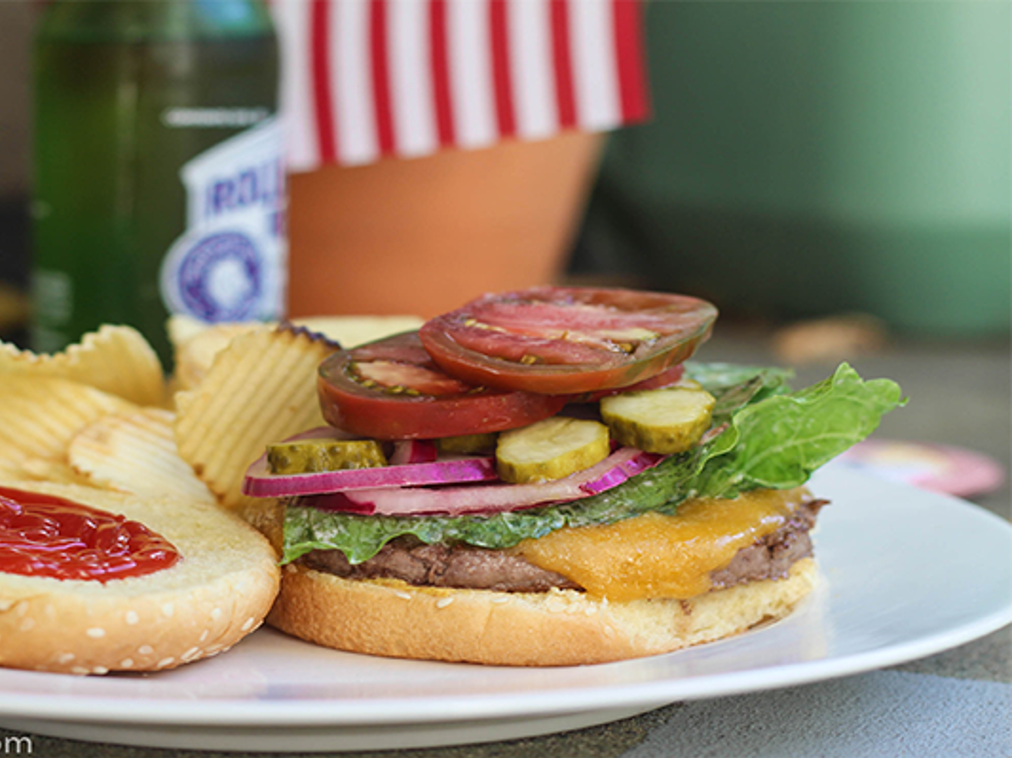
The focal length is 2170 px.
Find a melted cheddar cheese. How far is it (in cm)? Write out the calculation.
Position in the image: (661, 546)
Edge pixels: (509, 549), (809, 496)
Size in pixels = √((809 − 509)² + (549 − 496)²) = 305 px
True size ≈ 5.9 cm
Depth = focal length × true size / size in pixels = 2170 × 5.9 / 305 = 42.0 cm
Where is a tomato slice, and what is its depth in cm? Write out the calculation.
Position in the image: (568, 337)
Edge pixels: (424, 344), (709, 329)
Size in pixels = √((709 − 424)² + (344 − 329)²) = 285 px
True size ≈ 5.6 cm
Depth = focal length × true size / size in pixels = 2170 × 5.6 / 285 = 42.6 cm
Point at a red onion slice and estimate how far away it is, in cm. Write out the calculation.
Position in the image: (488, 494)
Edge pixels: (302, 502), (663, 456)
Size in pixels = √((663 − 302)² + (502 − 456)²) = 364 px
True size ≈ 7.0 cm
Depth = focal length × true size / size in pixels = 2170 × 7.0 / 364 = 41.7 cm
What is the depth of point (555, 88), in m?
0.73
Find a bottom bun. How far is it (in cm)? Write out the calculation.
Position in the image: (519, 620)
Edge pixels: (268, 620), (811, 589)
Size in pixels = √((811 − 268)² + (620 − 589)²) = 544 px
True size ≈ 10.4 cm
Depth = focal length × true size / size in pixels = 2170 × 10.4 / 544 = 41.5 cm
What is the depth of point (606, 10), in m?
0.72
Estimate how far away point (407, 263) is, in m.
0.77
